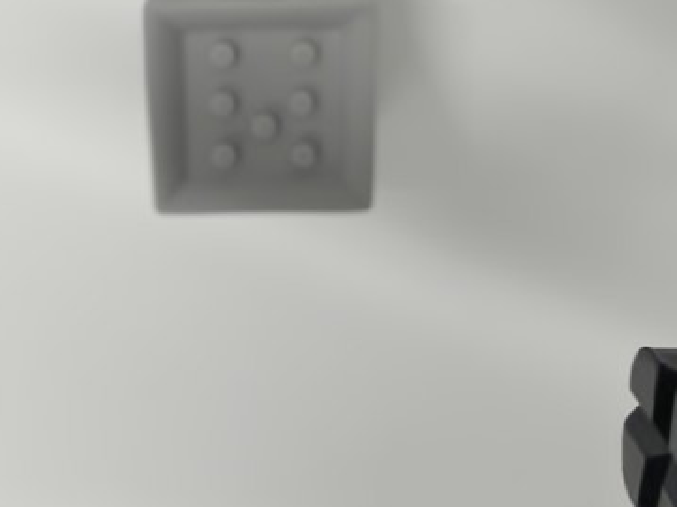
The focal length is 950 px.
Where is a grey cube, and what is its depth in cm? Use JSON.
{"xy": [263, 57], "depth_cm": 22.6}
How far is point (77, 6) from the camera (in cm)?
27.3
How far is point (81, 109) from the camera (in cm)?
28.1
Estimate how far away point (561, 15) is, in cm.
27.4
